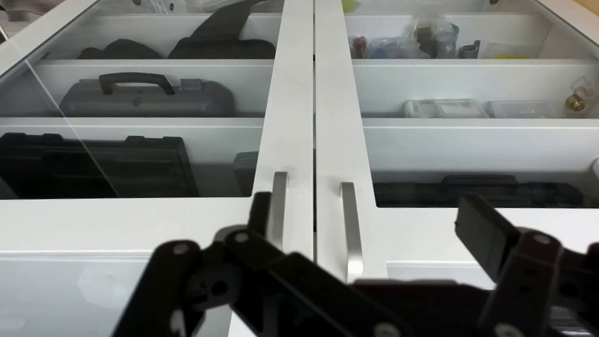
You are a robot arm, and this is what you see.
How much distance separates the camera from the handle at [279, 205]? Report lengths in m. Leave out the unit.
0.314
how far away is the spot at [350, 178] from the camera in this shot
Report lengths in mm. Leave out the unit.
394
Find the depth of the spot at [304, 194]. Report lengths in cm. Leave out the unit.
36.6
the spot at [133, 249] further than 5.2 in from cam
Yes
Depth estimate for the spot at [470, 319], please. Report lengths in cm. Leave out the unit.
8.3
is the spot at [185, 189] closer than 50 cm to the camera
No
